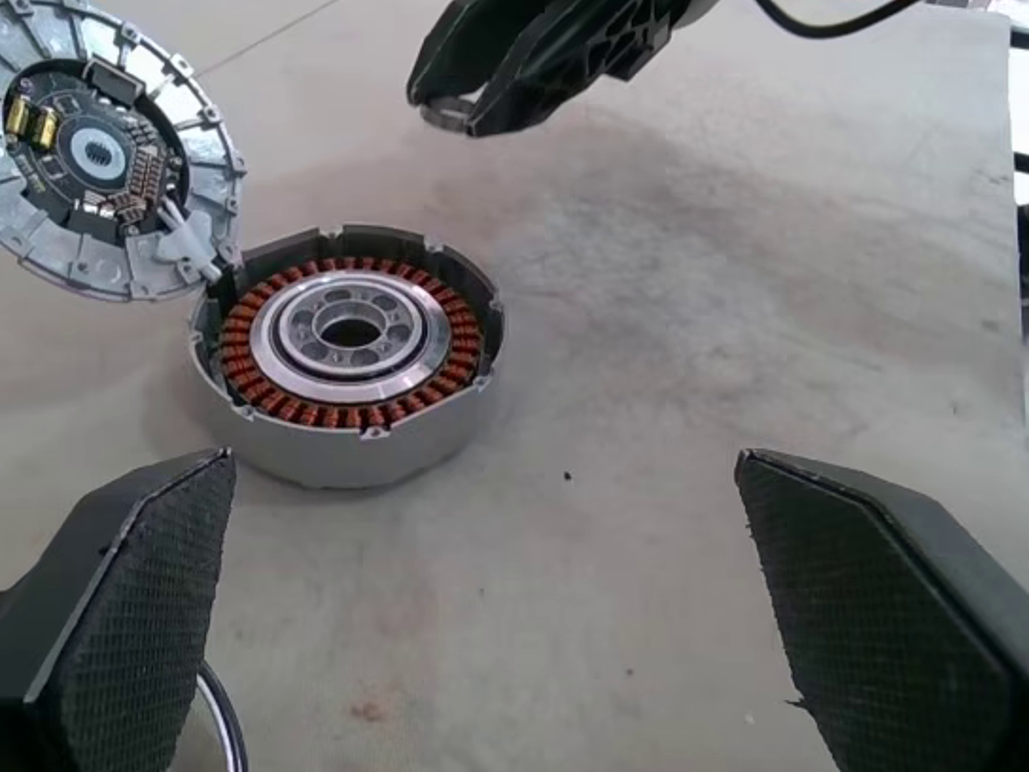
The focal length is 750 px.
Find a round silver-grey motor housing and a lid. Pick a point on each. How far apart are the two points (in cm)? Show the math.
Round silver-grey motor housing: pixel (345, 350), depth ≈ 21.5 cm
Lid: pixel (72, 137), depth ≈ 20.7 cm
Offset across the image ≈ 9.7 cm
Depth offset = 21.5 - 20.7 = 0.8 cm
Total distance = sqrt(offset across the image^2 + depth offset^2) = sqrt(9.7^2 + 0.8^2) = 9.7 cm
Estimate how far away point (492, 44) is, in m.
0.236
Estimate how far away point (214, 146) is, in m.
0.237
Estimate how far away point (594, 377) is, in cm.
24.6
